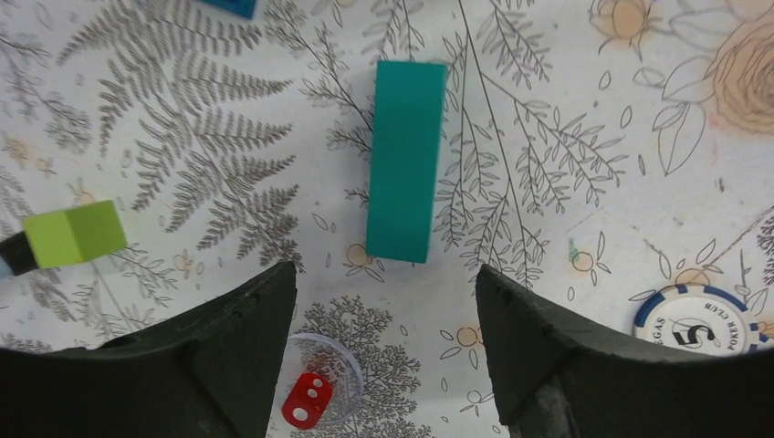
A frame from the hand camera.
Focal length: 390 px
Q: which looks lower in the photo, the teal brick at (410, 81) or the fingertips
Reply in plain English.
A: In the photo, the fingertips appear lower than the teal brick at (410, 81).
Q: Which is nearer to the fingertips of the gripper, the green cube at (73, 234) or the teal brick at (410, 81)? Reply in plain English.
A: The closer one is the teal brick.
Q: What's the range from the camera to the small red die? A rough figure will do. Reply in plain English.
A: Looks like 0.17 m.
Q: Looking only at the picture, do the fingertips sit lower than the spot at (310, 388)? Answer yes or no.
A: No.
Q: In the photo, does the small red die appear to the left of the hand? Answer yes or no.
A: Yes.
